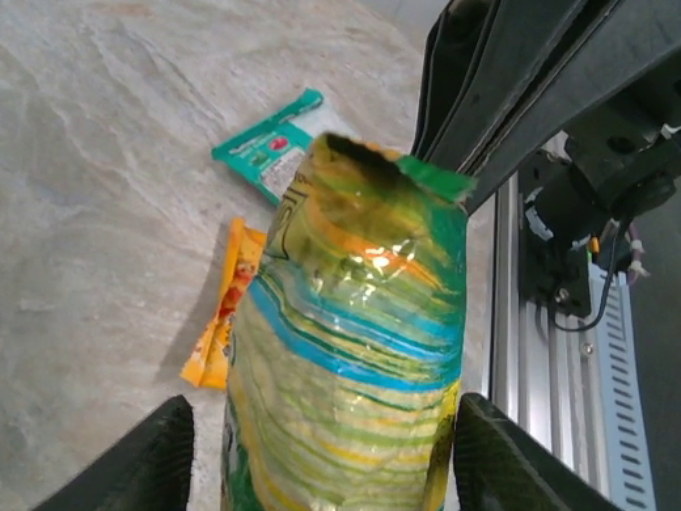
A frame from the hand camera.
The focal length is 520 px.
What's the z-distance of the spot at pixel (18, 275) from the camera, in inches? 12.9 inches
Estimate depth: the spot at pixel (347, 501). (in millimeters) 78 millimeters
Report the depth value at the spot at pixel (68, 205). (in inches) 14.4 inches
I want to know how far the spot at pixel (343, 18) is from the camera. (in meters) 0.594 meters
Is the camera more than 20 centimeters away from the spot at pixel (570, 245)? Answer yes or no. Yes
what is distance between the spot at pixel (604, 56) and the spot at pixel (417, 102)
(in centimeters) 47.6 centimeters
